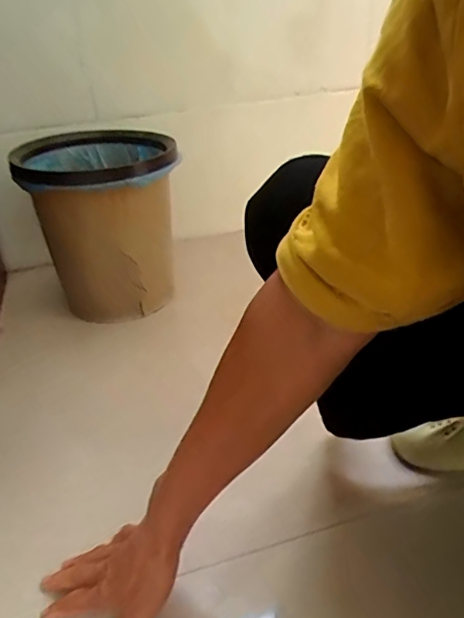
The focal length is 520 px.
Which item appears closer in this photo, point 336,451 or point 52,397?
point 336,451

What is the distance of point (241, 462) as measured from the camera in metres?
0.401

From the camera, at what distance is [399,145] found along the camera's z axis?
23.6 centimetres

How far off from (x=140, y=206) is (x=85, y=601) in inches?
22.70

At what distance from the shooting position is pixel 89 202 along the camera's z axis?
795mm

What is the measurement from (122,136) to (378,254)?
0.823m

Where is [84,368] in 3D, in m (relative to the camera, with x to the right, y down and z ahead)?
(-0.262, 0.105, 0.932)

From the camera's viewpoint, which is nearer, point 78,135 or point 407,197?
point 407,197

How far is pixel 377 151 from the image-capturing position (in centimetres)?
24.2

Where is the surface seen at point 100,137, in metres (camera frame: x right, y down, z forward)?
(-0.260, -0.338, 1.016)

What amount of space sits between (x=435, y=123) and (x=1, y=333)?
84.0 centimetres

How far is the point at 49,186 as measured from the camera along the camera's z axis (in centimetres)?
75.0

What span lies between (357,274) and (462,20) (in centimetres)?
12.7

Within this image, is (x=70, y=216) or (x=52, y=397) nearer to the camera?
(x=70, y=216)

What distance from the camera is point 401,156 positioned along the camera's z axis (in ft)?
0.783

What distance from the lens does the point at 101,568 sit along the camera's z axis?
46.5cm

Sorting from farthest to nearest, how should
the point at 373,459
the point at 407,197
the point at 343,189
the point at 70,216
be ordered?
1. the point at 70,216
2. the point at 373,459
3. the point at 343,189
4. the point at 407,197

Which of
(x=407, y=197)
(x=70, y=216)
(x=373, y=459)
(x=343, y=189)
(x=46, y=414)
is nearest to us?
(x=407, y=197)

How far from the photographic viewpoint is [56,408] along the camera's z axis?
0.896 m

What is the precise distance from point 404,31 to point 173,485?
1.084 ft

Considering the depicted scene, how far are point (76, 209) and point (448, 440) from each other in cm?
59.5

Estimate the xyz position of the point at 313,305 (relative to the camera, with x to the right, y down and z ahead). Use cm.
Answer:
(4.9, -0.3, 31.5)

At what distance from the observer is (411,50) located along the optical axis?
21.7cm
